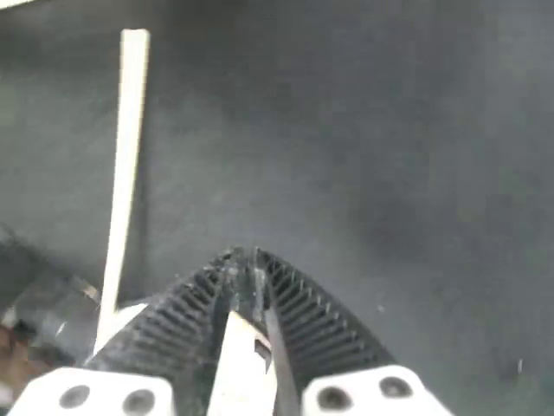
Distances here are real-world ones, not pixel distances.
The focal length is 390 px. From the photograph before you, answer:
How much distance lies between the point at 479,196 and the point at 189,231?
161 mm

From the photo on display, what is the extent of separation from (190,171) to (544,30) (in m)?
0.192

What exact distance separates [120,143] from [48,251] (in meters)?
0.073

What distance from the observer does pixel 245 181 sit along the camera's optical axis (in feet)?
0.674

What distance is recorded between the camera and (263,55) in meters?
0.192

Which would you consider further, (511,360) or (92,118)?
(511,360)

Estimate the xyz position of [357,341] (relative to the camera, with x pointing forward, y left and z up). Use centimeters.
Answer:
(9.2, -2.0, -3.2)

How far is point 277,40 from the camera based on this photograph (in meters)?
0.191

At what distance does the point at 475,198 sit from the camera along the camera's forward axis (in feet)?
0.715

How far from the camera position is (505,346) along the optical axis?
244 millimetres

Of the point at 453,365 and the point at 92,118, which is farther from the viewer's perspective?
the point at 453,365

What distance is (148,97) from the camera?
0.628 feet

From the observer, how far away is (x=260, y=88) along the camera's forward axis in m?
0.194

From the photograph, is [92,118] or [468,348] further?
[468,348]

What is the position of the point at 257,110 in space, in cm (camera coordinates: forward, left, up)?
(19.6, 0.7, 4.6)

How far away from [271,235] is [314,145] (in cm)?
5.4

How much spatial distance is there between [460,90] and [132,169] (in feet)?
0.569

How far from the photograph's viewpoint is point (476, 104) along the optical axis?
20.5 cm

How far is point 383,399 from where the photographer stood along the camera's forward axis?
0.247 feet

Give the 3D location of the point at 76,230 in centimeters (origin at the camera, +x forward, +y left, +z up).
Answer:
(20.9, 10.4, -1.5)

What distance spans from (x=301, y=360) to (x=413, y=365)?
18.6 cm
